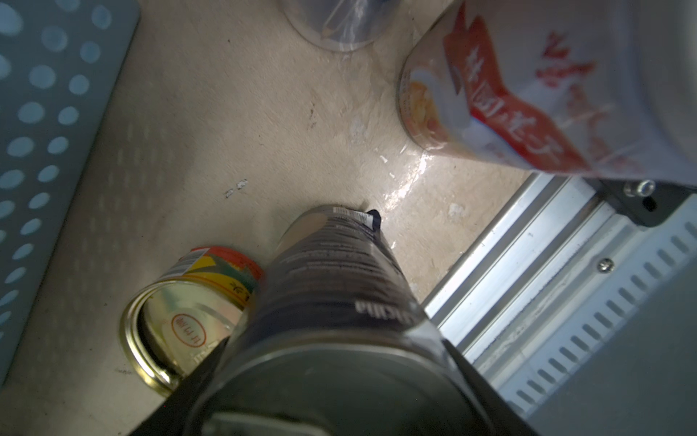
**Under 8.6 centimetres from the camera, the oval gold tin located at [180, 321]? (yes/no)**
No.

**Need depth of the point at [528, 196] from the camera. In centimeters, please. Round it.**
15 centimetres.

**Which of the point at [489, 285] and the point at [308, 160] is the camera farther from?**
The point at [489, 285].

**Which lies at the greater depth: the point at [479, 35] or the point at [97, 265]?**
The point at [97, 265].

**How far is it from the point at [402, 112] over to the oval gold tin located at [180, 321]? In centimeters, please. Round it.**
15 centimetres.

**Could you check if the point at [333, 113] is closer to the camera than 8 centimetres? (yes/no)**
No.

